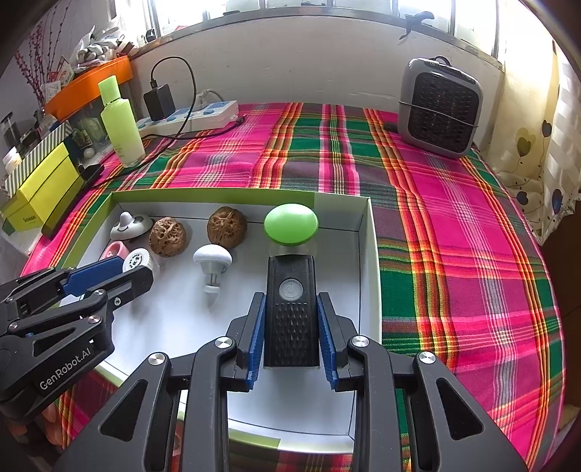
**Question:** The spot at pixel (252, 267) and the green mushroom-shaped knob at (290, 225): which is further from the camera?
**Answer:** spot at pixel (252, 267)

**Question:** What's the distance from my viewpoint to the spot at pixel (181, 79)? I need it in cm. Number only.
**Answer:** 40

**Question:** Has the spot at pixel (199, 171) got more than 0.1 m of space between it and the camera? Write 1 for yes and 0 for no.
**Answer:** 1

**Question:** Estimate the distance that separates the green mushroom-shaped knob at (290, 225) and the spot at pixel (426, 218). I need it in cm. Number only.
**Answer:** 13

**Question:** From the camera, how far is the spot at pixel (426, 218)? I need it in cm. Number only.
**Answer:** 17

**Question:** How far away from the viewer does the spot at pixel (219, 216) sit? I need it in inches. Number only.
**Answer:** 6

